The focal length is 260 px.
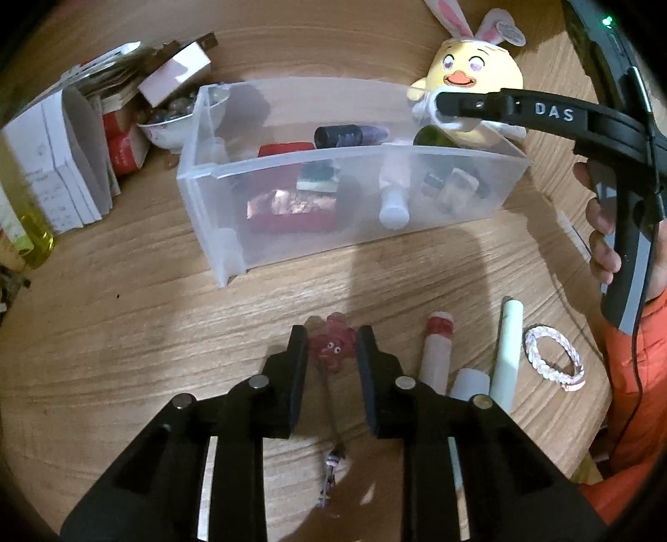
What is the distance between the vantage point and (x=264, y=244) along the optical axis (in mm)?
137

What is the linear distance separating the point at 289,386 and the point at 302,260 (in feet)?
0.314

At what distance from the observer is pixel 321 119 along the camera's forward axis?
0.766 feet

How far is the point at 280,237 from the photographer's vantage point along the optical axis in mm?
137

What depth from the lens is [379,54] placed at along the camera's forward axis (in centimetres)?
27.3

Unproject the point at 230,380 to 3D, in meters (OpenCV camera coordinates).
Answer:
(-0.051, 0.055, 0.113)

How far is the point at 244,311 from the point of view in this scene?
0.136m

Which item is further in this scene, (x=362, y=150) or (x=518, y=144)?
(x=518, y=144)

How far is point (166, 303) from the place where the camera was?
0.131m

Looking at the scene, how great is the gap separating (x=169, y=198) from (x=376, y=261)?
0.595 feet

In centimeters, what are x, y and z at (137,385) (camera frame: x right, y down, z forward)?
(-10.7, 6.3, 9.9)

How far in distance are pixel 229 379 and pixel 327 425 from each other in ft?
0.174

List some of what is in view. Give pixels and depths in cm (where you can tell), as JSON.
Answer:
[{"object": "yellow bottle", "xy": [29, 225]}, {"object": "pink charm", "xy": [334, 346], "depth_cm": 12.8}, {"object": "clear plastic bin", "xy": [292, 200]}, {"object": "braided bracelet", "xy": [552, 361]}, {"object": "white stick", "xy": [509, 355], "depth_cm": 12.0}, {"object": "bowl", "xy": [169, 125], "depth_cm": 17.4}]

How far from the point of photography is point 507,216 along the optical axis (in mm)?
228

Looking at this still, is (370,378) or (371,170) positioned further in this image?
(371,170)

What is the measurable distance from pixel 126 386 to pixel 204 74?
28.6cm

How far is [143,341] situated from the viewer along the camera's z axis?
114 mm
